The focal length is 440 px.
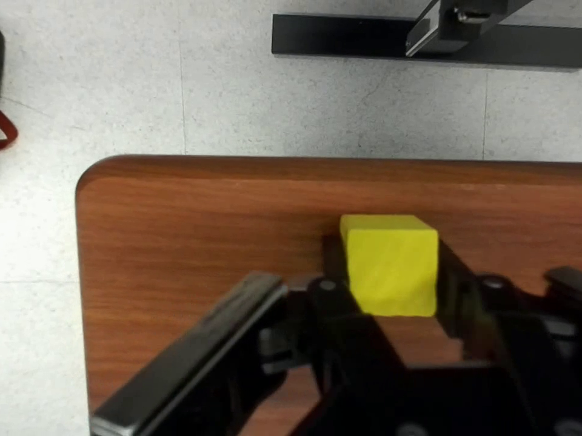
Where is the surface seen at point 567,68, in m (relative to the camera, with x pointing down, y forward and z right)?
(-0.294, 0.851, 0.541)

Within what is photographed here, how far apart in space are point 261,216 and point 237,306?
6.3cm

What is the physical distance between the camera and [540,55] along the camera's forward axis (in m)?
0.850

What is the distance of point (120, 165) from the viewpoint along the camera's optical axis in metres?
0.181

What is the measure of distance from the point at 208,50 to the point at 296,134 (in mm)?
240

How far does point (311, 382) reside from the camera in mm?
186

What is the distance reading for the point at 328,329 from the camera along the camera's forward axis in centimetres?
9.9

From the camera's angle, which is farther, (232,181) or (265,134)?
(265,134)

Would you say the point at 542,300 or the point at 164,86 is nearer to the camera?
the point at 542,300

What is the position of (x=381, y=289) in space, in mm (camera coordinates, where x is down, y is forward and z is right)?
(24, 150, 31)

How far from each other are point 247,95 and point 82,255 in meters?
0.776

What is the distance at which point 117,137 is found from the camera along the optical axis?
3.096 feet

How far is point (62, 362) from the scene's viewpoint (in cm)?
104.7

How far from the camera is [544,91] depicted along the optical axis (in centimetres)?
87.4

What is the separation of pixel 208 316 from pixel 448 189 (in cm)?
10.4

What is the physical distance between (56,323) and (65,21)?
0.649 meters

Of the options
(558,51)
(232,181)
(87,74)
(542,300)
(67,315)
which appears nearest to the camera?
(542,300)

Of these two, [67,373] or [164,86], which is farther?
[67,373]

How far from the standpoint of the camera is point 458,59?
0.863 m

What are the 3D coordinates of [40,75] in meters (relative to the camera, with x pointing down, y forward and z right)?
(-0.290, 0.931, -0.510)

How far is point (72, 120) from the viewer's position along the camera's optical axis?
0.943 metres

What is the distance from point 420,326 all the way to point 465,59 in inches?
32.34

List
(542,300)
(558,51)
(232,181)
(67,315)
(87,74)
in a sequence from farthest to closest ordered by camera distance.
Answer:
(67,315)
(87,74)
(558,51)
(232,181)
(542,300)
